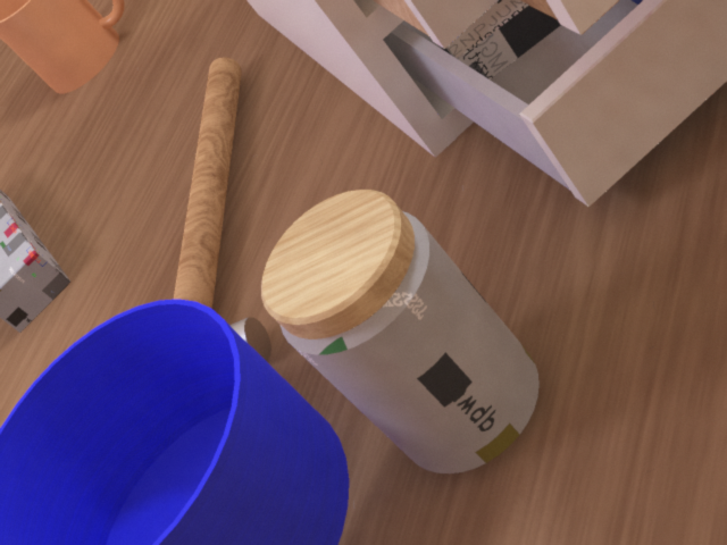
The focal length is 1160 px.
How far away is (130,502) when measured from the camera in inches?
26.05

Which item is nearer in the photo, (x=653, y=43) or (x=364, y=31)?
(x=653, y=43)

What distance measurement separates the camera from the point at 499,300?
0.602 meters

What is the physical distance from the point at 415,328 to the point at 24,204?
599 millimetres

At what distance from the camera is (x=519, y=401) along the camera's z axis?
529 millimetres

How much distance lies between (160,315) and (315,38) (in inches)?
9.46

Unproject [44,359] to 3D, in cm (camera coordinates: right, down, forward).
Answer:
(-22.4, 6.1, 81.5)

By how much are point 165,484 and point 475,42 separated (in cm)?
30.9

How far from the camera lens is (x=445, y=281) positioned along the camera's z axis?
0.489m

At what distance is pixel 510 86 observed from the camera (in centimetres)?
67.3

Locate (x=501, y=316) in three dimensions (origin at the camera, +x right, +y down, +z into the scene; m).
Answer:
(0.071, 0.022, 0.594)

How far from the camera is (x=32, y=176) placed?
1009mm

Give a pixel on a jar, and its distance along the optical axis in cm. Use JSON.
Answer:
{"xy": [400, 332], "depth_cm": 47.4}

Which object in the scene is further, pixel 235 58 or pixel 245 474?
pixel 235 58

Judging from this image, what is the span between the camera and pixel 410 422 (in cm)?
51.1

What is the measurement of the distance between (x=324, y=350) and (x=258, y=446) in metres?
0.070

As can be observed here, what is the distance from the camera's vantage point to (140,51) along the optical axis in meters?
1.043

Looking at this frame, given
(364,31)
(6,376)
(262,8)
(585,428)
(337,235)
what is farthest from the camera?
(262,8)
